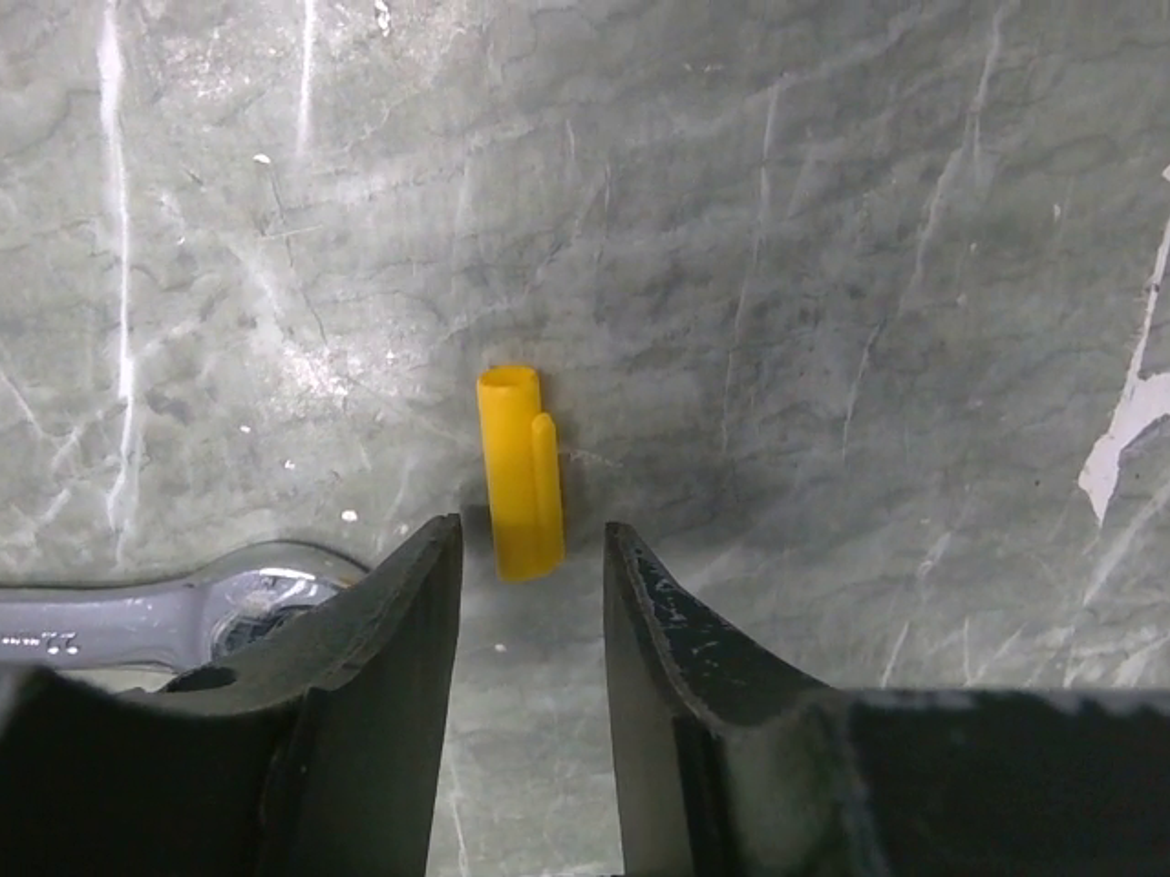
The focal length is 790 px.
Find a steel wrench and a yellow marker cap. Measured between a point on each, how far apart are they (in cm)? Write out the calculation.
Steel wrench: at (30, 622), depth ≈ 16.5 cm
Yellow marker cap: at (520, 472), depth ≈ 14.4 cm
Gap across the image ≈ 11.0 cm
Depth gap = 16.5 − 14.4 = 2.1 cm
Distance = √(gap across the image² + depth gap²) = √(11.0² + 2.1²) = 11.2 cm
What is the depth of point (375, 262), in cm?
13.5
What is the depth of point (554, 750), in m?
0.188
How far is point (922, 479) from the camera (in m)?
0.153
